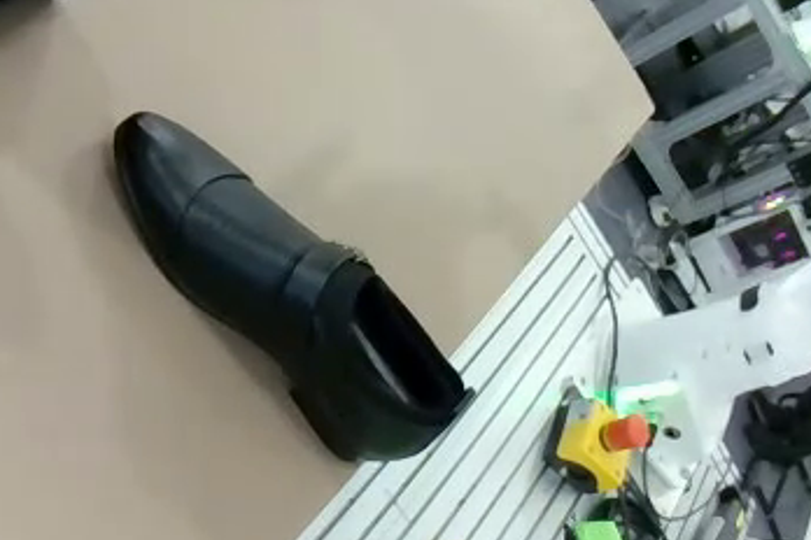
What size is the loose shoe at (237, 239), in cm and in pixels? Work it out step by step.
Physical size ≈ 27.0 cm
Endpoints: (124, 120), (432, 443)
Apparent size = √((432 - 124)² + (443 - 120)²) = 446 px
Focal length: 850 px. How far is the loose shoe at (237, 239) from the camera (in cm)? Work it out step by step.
Distance = focal length × physical size / apparent size = 850 × 27.0 / 446 = 51.5 cm
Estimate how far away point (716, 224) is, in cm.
275.9
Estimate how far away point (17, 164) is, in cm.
47.5
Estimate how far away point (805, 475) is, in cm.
284.8
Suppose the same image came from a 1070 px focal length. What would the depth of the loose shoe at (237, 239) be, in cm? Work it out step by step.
Distance = focal length × physical size / apparent size = 1070 × 27.0 / 446 = 64.8 cm
